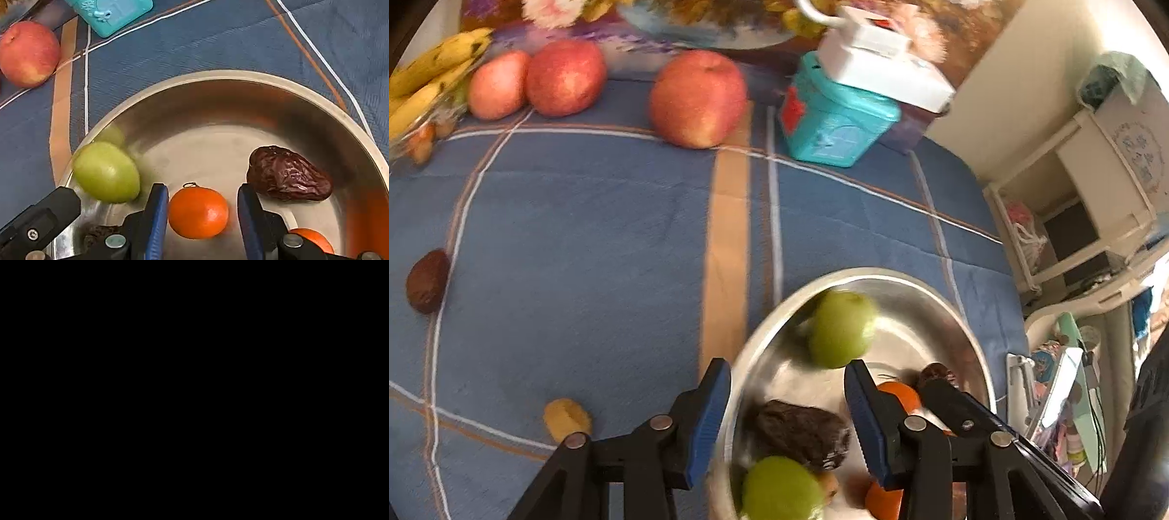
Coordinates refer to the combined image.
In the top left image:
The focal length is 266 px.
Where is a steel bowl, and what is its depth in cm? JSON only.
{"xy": [244, 76], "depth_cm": 16.3}
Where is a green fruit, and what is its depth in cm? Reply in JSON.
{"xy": [106, 172], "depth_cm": 14.5}
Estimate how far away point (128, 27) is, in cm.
25.6
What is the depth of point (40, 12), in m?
0.279
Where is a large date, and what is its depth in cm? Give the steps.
Position in the image: (290, 174)
Edges: (281, 201), (297, 153)
Span in pixels = √((297 - 281)² + (201 - 153)²) = 51 px
Actual span ≈ 2.8 cm
Depth = focal length · actual span / span in pixels = 266 · 2.8 / 51 = 14.6 cm
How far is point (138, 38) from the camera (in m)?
0.243
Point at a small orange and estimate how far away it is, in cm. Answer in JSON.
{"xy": [199, 212], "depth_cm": 11.4}
